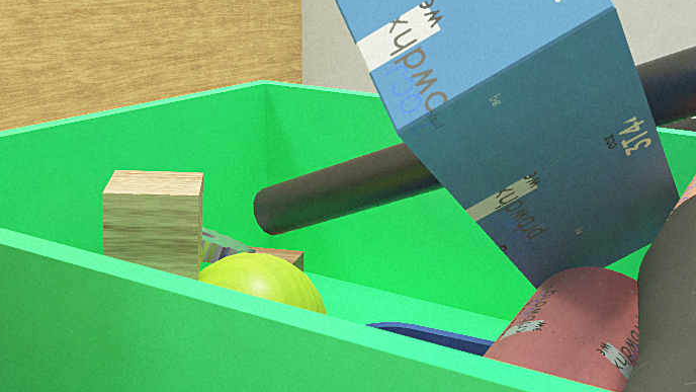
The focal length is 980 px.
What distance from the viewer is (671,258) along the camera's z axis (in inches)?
11.75

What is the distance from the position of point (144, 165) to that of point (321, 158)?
11.3cm

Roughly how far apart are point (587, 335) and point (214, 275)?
149mm

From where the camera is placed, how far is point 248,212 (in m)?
0.610

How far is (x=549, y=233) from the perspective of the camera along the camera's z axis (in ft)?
1.173

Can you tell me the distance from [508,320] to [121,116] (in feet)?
0.778

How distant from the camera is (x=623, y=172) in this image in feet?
1.104

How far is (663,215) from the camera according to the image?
0.381 meters

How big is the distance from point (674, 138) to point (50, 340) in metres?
0.309

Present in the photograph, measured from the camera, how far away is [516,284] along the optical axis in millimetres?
535

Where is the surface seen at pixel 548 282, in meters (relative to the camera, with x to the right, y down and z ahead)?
(0.080, 0.034, 0.386)

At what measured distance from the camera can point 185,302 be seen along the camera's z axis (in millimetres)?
262

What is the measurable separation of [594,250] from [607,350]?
0.061 m

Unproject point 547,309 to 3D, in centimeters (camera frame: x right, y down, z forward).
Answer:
(7.3, 4.2, 35.6)

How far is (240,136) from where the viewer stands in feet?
1.942

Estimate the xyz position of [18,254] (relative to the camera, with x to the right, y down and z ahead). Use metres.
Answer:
(-0.100, 0.018, 0.299)

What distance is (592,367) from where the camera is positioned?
0.326 meters
